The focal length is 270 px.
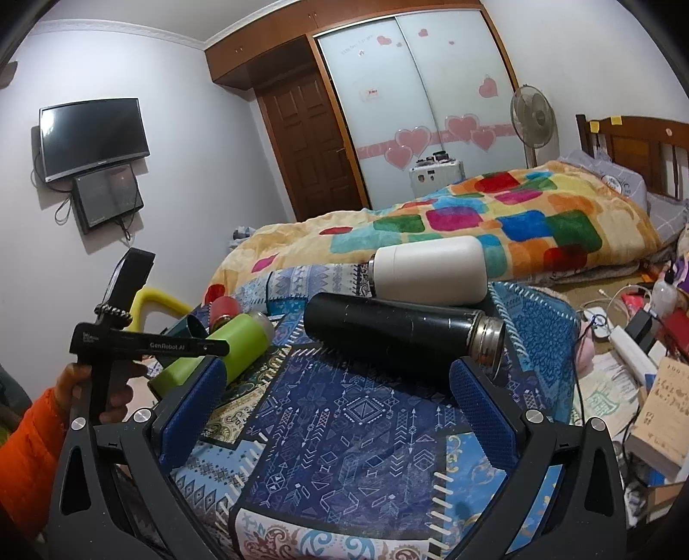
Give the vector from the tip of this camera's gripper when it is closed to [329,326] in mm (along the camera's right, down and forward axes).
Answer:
(-8, 5, 140)

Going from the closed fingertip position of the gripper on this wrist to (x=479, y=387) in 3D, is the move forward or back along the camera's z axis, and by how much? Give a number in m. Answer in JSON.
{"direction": "back", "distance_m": 0.046}

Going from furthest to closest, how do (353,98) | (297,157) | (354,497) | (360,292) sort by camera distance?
(297,157) → (353,98) → (360,292) → (354,497)

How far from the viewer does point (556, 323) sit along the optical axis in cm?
28.2

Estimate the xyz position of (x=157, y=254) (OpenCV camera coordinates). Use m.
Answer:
(-1.043, -0.181, 1.291)

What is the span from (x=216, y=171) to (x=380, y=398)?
7.221 feet

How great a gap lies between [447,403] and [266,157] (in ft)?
10.104

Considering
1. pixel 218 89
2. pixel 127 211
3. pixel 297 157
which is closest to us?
pixel 127 211

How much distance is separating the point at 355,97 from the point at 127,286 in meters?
2.203

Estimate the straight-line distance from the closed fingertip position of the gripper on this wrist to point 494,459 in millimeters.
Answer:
87

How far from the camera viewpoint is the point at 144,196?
121.2 cm

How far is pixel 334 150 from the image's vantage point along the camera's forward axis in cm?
253.7

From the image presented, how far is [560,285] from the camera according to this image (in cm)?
49.2

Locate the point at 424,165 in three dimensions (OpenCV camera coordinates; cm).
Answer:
(60.2, -81.9, 161.5)

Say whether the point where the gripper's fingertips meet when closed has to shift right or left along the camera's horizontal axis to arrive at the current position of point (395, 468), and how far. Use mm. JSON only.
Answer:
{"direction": "right", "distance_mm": 40}

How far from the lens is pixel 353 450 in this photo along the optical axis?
6.89 inches

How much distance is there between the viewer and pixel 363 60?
1561 millimetres

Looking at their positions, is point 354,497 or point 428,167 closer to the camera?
point 354,497

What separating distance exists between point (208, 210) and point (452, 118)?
200.3 cm

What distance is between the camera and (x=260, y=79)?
2.169 m

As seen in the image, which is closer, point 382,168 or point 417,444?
point 417,444

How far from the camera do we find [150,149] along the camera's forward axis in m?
1.229

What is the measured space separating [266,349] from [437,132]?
207.8 cm

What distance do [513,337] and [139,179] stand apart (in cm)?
177.9

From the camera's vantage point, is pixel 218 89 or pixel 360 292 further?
pixel 218 89

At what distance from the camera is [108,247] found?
97.1 cm

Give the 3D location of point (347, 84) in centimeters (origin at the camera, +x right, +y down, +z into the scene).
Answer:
(8.8, -162.6, 170.2)
